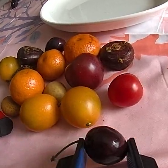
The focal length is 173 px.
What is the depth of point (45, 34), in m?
0.282
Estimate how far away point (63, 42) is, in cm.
21.8
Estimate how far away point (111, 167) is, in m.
0.127
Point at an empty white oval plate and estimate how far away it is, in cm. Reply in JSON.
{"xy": [138, 13], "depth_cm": 20.2}
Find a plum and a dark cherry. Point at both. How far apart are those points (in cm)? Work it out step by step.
Plum: at (84, 70), depth ≈ 16.3 cm
Dark cherry: at (106, 145), depth ≈ 10.3 cm
Difference across the image ≈ 6.0 cm
Depth difference = 16.3 − 10.3 = 6.0 cm
Distance = √(difference across the image² + depth difference²) = √(6.0² + 6.0²) = 8.5 cm
